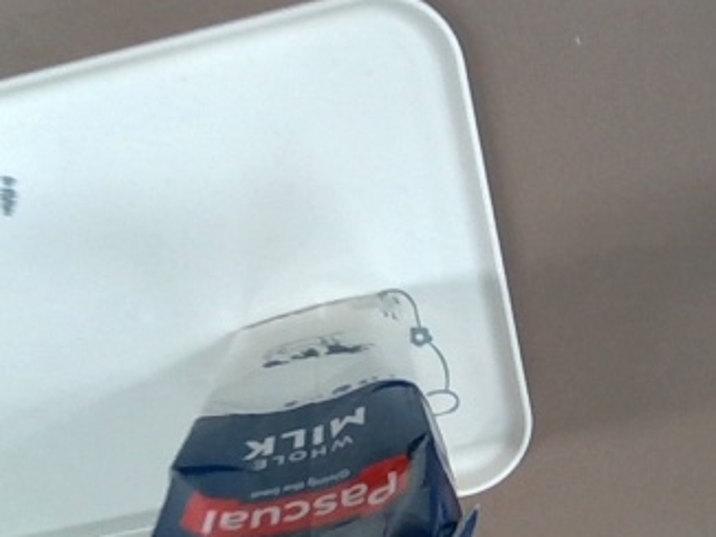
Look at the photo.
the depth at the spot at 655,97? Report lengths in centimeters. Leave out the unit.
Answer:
34.3
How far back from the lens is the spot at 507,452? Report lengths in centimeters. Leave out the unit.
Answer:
37.9
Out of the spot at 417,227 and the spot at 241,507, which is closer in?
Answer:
spot at 241,507
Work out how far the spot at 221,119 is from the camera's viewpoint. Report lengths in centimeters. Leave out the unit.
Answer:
34.2
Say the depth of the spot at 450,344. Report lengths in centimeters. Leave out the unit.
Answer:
36.8
